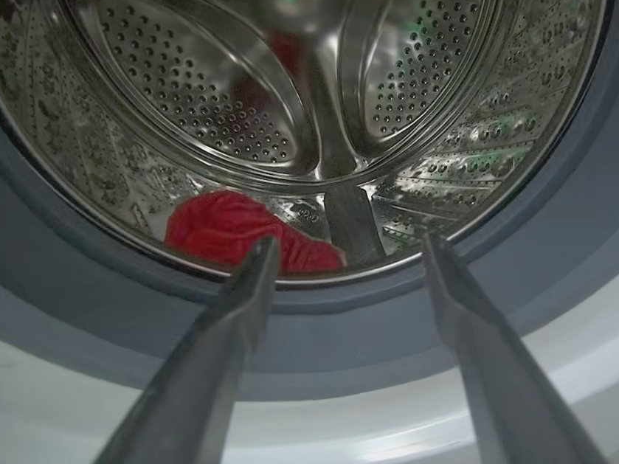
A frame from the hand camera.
[INFO] depth order the drum at pixel x=198, y=101 vs the surface at x=53, y=336 - farther: the drum at pixel x=198, y=101
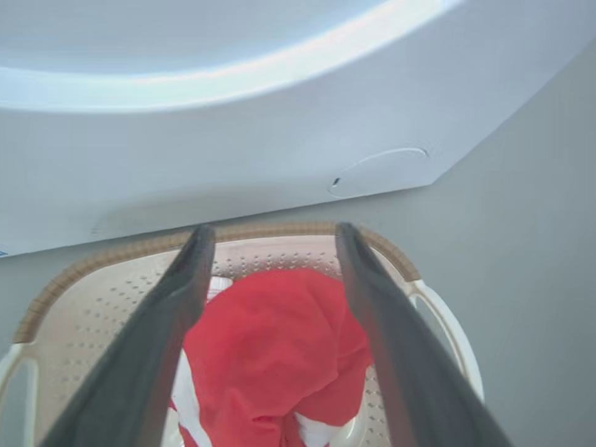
[INFO] depth order the surface at x=556, y=370 vs the clothes at pixel x=268, y=334 - farther: the surface at x=556, y=370
